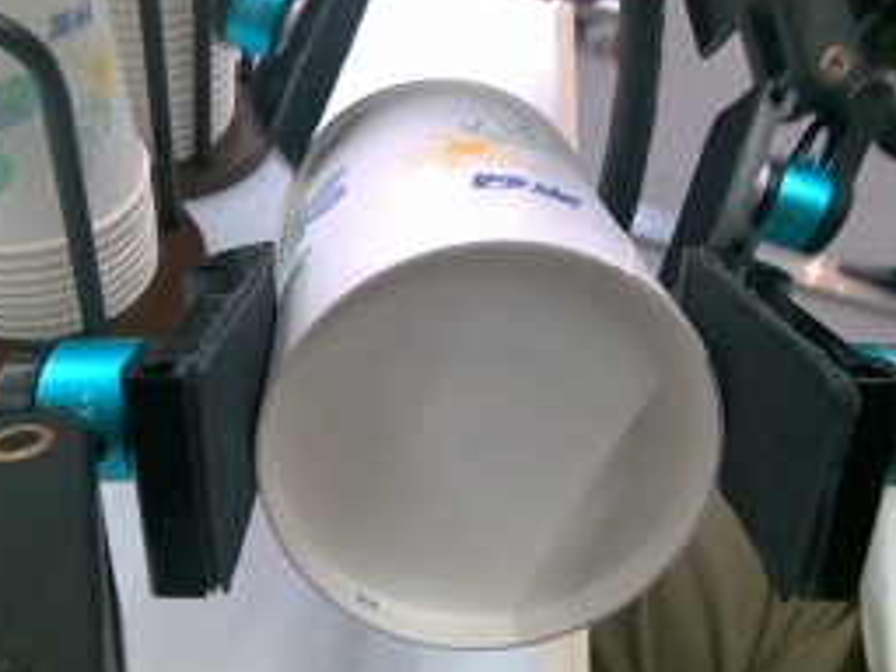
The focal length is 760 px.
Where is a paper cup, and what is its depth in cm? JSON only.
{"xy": [488, 456], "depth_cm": 8.6}
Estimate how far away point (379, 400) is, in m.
0.08
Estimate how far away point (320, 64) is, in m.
0.14
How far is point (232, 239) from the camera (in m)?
0.30
